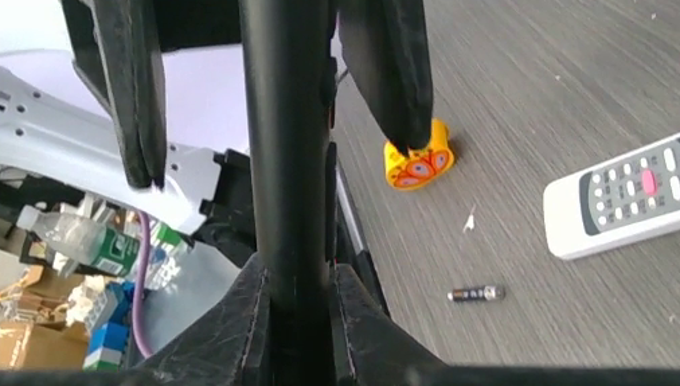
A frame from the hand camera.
If you stretched a string from the spot at (604, 249) straight to the spot at (453, 289), how long would it be? (Unit: millimeters) No need to be exact. Write numbers in words.
One hundred fourteen millimetres
Range to the spot at (7, 49)? (Unit: millimeters) No need to be exact. Write numbers in words.
Three hundred twenty-four millimetres
What is the distance between the camera and the spot at (604, 249)? (Unit: millimeters) No need to be exact. Write numbers in words.
Three hundred fifty-three millimetres
Please determine whether the spot at (303, 303) is closer to the camera than the spot at (453, 289). Write 1 for yes and 0 for no.
1
Please compute the straight-line distance between the spot at (7, 49) and the spot at (303, 303). (Unit: millimeters) No need to be exact. Write numbers in words.
Three hundred six millimetres
The spot at (489, 170) — depth? (Unit: millimeters) No need to be exact. Write numbers in words.
Four hundred sixty-two millimetres
Compute the depth of the spot at (454, 136) in camera coordinates. (Unit: millimeters) No need to be exact. Write numbers in words.
Five hundred eleven millimetres
Find the distance between the spot at (215, 182) and the camera. (Unit: millimeters) No need to be exact. Write numbers in words.
Four hundred eighty-one millimetres
